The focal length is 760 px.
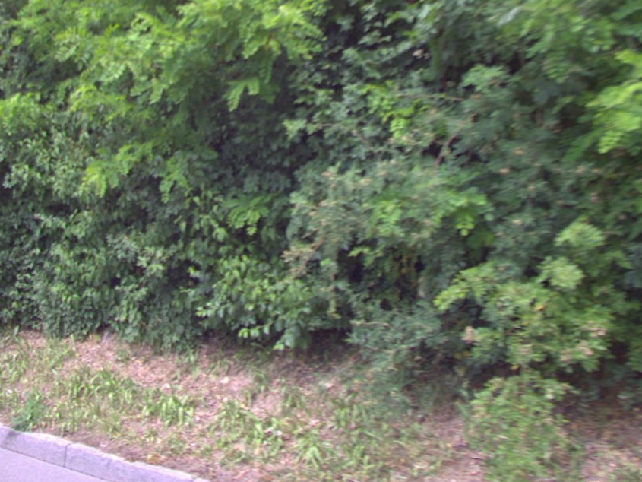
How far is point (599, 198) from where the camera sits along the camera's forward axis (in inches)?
134

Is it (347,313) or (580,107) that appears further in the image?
(347,313)

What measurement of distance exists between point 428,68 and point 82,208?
116 inches

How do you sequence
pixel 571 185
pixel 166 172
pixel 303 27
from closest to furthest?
pixel 571 185
pixel 303 27
pixel 166 172

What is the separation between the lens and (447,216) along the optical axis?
3.62 m

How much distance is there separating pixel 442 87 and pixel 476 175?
48 centimetres

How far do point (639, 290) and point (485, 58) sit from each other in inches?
48.3

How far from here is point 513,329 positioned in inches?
160

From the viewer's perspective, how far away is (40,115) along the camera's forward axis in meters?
5.48

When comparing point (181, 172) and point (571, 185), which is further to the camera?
point (181, 172)

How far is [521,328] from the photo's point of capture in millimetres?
4097

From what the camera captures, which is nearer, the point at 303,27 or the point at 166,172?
the point at 303,27

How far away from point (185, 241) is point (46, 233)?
1360mm

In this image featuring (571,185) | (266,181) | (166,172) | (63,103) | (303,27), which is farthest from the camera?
(63,103)

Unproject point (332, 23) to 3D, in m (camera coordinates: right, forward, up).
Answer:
(0.05, 4.11, 1.12)

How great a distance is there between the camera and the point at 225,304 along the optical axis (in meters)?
4.96

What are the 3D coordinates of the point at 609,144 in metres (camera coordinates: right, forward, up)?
(1.20, 3.56, 0.41)

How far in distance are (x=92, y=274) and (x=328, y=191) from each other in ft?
7.74

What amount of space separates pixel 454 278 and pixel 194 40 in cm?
188

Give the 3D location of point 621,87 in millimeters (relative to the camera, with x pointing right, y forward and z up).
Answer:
(1262, 3591, 652)

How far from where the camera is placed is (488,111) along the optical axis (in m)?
3.86

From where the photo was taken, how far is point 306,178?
4.57 m

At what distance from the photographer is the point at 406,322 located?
452 cm
